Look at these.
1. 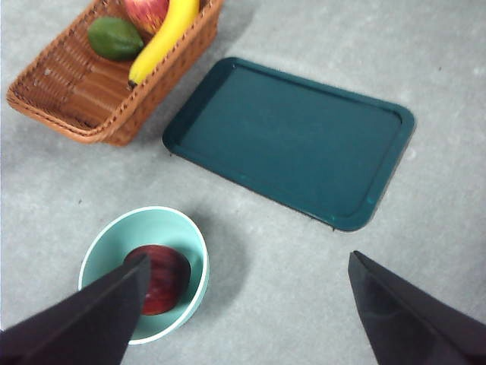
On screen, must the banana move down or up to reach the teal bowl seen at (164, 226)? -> Down
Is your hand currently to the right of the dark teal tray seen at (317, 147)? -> No
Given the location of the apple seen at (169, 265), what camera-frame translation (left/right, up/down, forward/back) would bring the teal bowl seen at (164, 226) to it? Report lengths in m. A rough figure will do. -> Right: 0.02 metres; down: 0.03 metres; back: 0.05 metres
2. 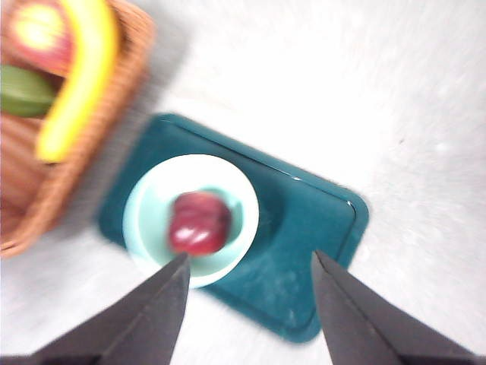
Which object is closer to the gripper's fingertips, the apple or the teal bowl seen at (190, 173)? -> The apple
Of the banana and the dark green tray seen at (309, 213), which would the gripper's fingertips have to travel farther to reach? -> The banana
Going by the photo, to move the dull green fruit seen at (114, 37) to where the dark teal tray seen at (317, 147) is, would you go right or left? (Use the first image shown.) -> Right
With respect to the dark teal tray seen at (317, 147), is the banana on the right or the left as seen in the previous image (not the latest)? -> Left
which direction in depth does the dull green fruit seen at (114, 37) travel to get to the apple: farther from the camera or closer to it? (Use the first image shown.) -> Closer
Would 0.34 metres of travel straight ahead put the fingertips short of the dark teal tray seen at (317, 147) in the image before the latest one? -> No
